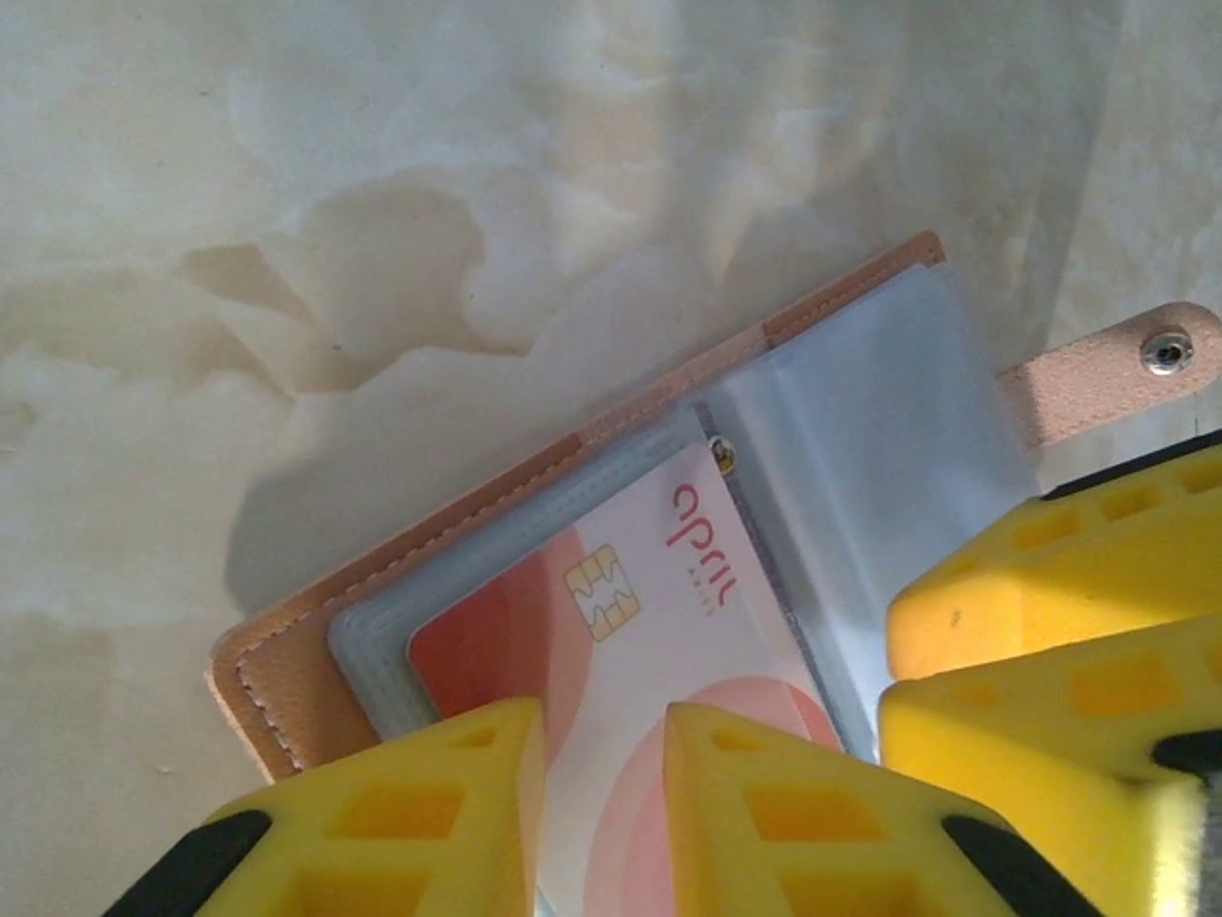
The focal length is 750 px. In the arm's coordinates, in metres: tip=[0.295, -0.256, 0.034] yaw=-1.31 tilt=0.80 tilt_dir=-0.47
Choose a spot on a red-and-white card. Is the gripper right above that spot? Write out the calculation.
Red-and-white card: at (650, 612)
Spot straight below the gripper: (572, 727)
Offset right in the image ≈ 0.012 m
Offset up in the image ≈ 0.014 m
Image right, in the arm's axes = (cos(yaw), sin(yaw)) = (cos(-1.31), sin(-1.31)) = (0.258, -0.966)
Image up, in the arm's axes = (-sin(yaw), cos(yaw)) = (0.966, 0.258)
Move = offset right · image right + offset up · image up = 0.012 · (0.258, -0.966) + 0.014 · (0.966, 0.258) = (0.017, -0.008) m
Goal = tip + move = (0.295, -0.256) + (0.017, -0.008) = (0.312, -0.264) m
Distance to move = √(0.017² + (-0.008)²) = 0.019 m
Lined up (within 0.02 m)? 0.019 < 0.02, so yes
